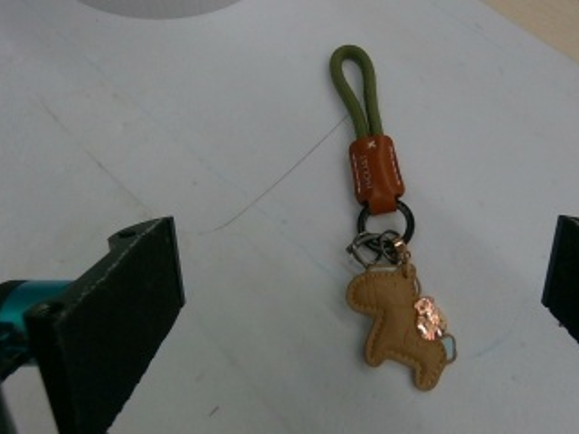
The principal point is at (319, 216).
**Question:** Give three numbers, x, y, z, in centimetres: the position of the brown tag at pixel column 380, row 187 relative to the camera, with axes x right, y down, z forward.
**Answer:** [2.9, -1.4, 19.0]

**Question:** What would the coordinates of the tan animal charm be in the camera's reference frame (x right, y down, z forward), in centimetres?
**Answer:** [3.9, 5.0, 17.1]

